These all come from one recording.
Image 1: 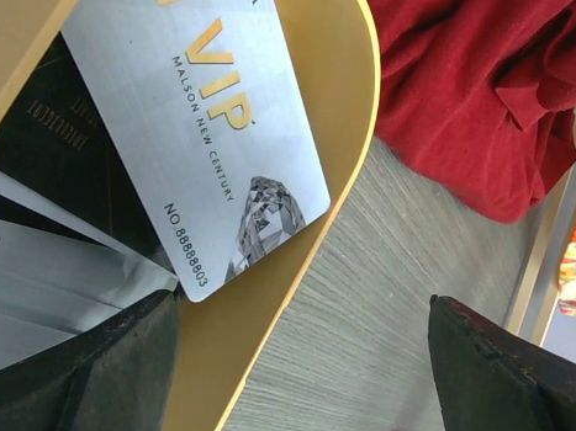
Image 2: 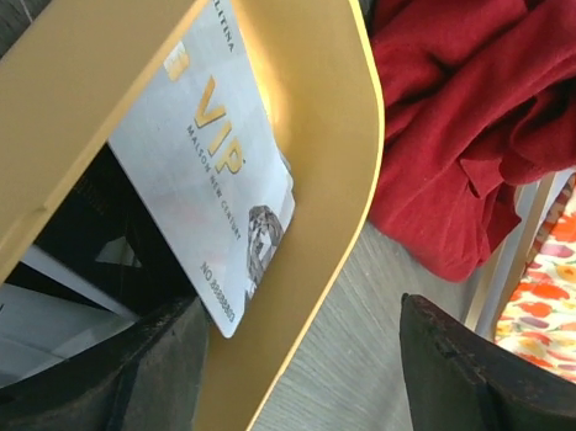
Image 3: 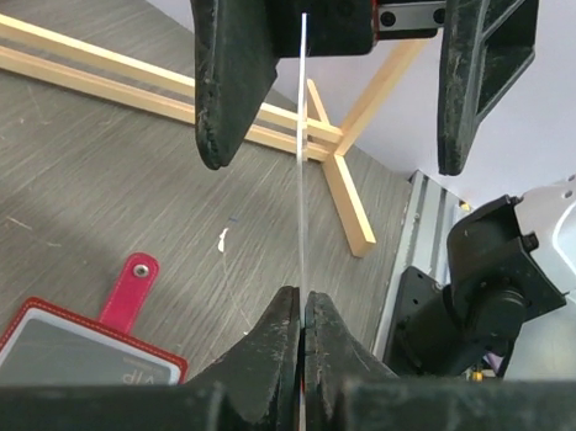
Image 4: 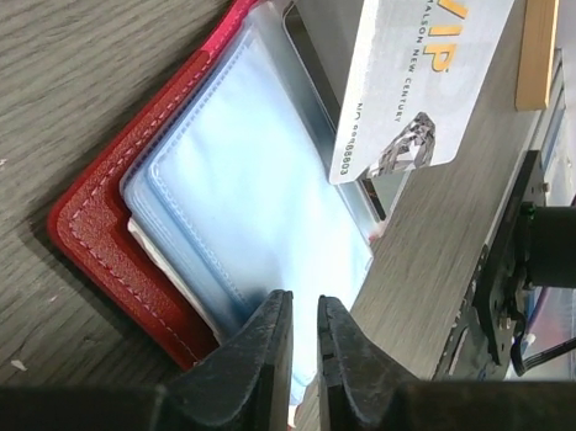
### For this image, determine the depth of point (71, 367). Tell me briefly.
Roughly 10.7cm.

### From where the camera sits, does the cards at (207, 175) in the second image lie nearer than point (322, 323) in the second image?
Yes.

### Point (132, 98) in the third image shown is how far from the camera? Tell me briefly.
Looks like 48.6cm.

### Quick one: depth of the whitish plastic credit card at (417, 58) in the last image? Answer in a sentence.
It's 15.5cm away.

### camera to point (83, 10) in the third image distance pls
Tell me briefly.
Approximately 56.9cm.

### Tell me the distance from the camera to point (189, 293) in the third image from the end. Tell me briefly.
14.0cm from the camera.

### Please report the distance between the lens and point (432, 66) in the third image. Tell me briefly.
About 62.7cm from the camera.

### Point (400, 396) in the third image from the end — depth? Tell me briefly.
47.0cm or so.

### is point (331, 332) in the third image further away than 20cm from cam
No.

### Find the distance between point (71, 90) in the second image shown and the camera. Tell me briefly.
Depth: 8.8cm.

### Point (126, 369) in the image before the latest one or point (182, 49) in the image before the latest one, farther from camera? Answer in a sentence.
The more distant is point (182, 49) in the image before the latest one.

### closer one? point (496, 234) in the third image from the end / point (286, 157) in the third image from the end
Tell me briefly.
Point (286, 157) in the third image from the end.

